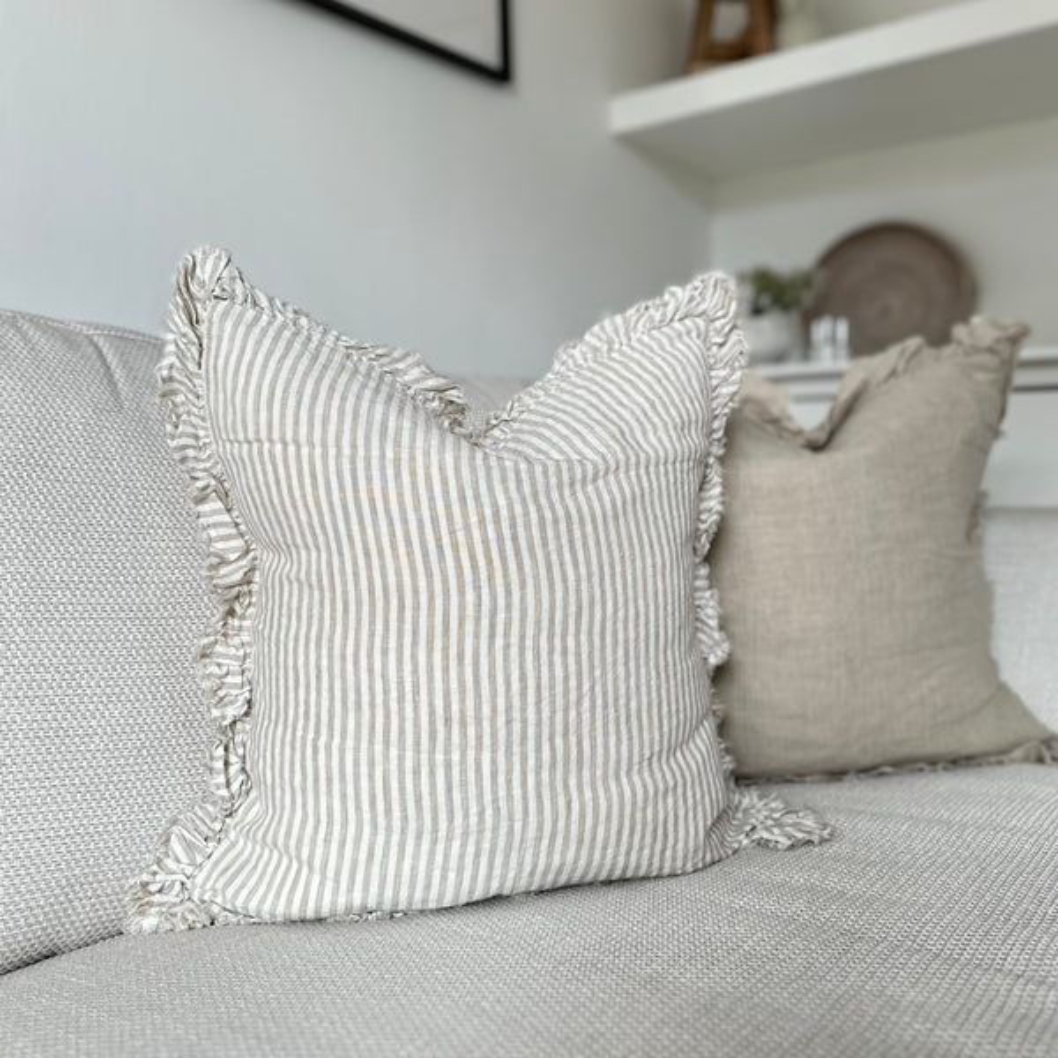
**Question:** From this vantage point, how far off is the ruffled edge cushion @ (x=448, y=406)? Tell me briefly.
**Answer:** Depth: 1.51 m.

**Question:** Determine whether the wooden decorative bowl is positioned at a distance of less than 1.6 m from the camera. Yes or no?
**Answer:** No

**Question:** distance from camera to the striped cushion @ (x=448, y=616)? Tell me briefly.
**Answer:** It's roughly 1.36 m from the lens.

